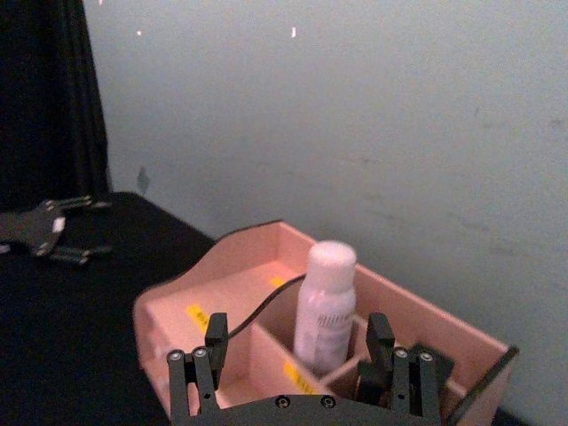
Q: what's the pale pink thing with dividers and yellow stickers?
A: A storage box
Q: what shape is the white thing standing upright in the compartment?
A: Roughly cylindrical
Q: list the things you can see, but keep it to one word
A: Organizer
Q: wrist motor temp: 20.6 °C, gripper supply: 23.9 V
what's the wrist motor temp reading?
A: 20.6 °C
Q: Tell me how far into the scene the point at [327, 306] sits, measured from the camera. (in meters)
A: The camera is separated from the point at [327, 306] by 0.253 metres.
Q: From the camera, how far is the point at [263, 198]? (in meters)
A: Looking through the camera, the point at [263, 198] is about 0.564 metres away.
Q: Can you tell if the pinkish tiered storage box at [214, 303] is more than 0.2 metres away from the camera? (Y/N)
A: Y
